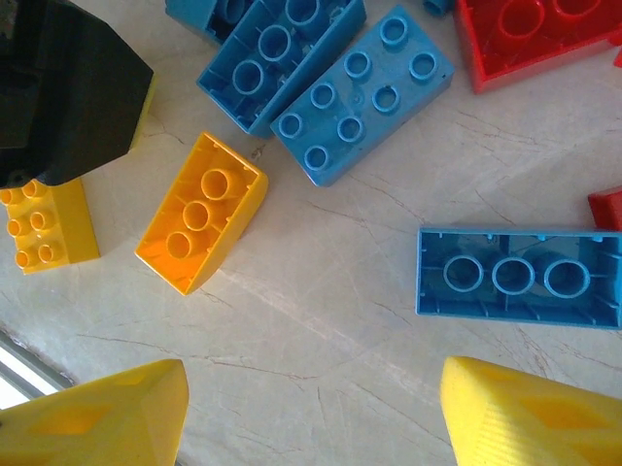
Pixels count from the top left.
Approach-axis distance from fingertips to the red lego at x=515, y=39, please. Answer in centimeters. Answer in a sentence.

Projected onto the approach axis, the distance from the fingertips to the red lego at x=515, y=39 comes to 6.9 cm.

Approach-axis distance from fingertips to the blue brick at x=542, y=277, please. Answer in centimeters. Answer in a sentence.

Projected onto the approach axis, the distance from the fingertips to the blue brick at x=542, y=277 comes to 4.0 cm.

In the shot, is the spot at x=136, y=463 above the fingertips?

No.

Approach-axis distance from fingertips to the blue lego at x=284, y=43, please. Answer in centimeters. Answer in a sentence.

Projected onto the approach axis, the distance from the fingertips to the blue lego at x=284, y=43 comes to 9.5 cm.

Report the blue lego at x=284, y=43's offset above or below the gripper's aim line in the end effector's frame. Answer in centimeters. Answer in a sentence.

The gripper's vertical error to the blue lego at x=284, y=43, expressed in its own frame, is 7.4 cm up.

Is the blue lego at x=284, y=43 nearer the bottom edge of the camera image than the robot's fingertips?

No.

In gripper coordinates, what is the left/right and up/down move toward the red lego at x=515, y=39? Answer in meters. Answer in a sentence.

In gripper coordinates, pointing the fingers straight at the red lego at x=515, y=39 calls for a shift of 0.065 m right and 0.075 m up.

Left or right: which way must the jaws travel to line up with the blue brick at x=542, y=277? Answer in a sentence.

Relative to my fingers, the blue brick at x=542, y=277 is on my right.

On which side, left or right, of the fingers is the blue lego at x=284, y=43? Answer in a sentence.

To bring the tool in line with the blue lego at x=284, y=43, nudge it left.

